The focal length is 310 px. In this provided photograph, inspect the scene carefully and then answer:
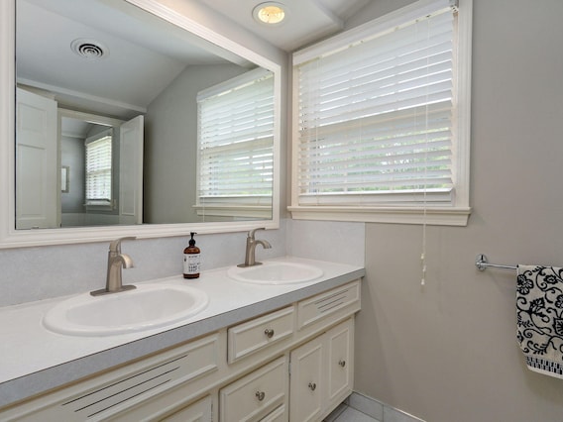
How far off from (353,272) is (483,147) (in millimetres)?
852

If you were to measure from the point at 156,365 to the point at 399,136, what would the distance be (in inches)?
57.7

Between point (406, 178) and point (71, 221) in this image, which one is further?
point (406, 178)

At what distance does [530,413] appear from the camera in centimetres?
126

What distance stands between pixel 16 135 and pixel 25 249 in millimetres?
389

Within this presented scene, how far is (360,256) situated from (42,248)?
1.47m

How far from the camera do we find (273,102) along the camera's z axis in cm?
197

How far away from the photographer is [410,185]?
1558 millimetres

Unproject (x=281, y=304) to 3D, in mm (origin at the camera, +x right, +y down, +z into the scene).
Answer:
(-1, 369, 1212)

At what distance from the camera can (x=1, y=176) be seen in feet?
3.34

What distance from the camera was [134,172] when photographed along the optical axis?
54.0 inches

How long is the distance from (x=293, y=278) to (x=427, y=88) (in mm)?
1204

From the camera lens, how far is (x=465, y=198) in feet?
4.59

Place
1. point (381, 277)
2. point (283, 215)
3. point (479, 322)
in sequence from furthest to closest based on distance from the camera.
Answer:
point (283, 215) → point (381, 277) → point (479, 322)

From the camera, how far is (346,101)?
5.94 feet

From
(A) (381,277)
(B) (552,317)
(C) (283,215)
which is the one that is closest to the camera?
(B) (552,317)

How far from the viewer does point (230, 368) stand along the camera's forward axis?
3.45ft

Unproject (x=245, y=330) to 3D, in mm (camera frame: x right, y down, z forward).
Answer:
(-126, 422, 1087)

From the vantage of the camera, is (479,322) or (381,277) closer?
(479,322)

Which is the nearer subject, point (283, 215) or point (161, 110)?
point (161, 110)

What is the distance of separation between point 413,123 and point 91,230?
154 cm

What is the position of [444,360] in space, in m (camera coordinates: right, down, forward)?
(0.79, 0.72, 1.47)

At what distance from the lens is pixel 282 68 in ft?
6.76
